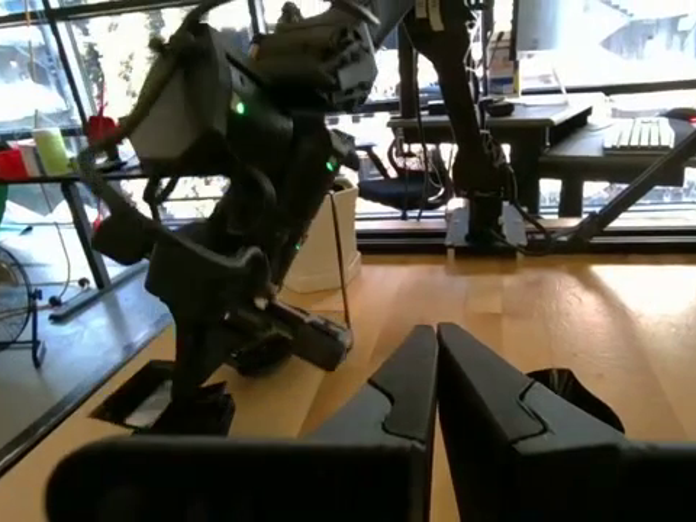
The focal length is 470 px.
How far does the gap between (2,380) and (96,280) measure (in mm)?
848

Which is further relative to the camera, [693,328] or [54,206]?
[54,206]

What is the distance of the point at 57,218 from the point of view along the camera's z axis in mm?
3386

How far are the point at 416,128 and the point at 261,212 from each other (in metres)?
1.015

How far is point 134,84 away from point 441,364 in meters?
3.749

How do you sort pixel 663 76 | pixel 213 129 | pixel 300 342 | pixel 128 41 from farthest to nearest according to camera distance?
pixel 128 41 → pixel 663 76 → pixel 300 342 → pixel 213 129

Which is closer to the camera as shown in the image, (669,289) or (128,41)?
(669,289)

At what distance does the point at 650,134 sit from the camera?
1.062 meters

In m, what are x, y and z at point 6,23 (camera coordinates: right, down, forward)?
(-2.248, -1.567, 3.279)

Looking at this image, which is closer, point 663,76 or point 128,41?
point 663,76

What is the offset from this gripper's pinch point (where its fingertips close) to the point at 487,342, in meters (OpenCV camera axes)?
(0.135, 0.070, 0.397)

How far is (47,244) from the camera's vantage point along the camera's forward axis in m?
3.271

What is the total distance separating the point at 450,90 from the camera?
0.572 m

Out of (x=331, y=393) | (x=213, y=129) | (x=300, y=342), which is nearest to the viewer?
(x=213, y=129)

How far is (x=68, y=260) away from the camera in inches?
116.69

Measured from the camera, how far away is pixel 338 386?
46.5cm

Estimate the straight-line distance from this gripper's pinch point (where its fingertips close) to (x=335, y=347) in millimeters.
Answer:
219

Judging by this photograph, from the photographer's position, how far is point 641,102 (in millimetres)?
2618

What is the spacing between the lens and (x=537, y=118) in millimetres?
1031

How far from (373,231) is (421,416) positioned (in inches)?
31.03

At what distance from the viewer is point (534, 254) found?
0.718 meters

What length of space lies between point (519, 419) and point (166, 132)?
27.7cm

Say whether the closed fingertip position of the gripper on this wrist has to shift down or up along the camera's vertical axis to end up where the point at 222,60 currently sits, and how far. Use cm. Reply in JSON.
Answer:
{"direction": "up", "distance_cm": 13.6}

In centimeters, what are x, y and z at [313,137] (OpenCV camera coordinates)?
(-2.2, -8.2, 31.4)

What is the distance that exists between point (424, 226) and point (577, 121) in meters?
0.706

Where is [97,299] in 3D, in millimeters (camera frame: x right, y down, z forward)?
(-1341, 208, 2625)

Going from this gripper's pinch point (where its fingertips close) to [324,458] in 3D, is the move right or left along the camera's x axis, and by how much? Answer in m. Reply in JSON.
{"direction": "left", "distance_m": 0.021}
